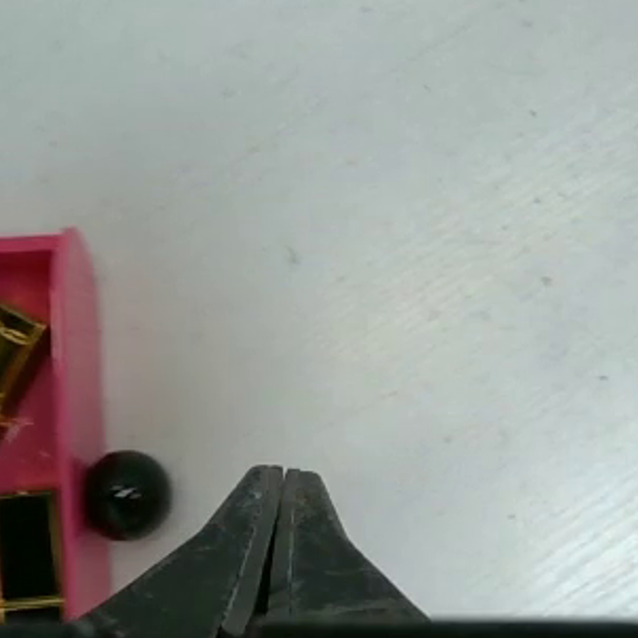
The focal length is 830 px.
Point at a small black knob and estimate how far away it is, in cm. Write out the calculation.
Position in the image: (129, 495)
Edges: (128, 451), (128, 539)
Apparent span = 539 − 451 = 88 px
Physical span ≈ 2.8 cm
Distance from the camera = focal length × physical span / apparent span = 830 × 2.8 / 88 = 26.4 cm
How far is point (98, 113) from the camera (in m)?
0.298
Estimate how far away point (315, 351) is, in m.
0.292
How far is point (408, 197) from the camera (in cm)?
29.0
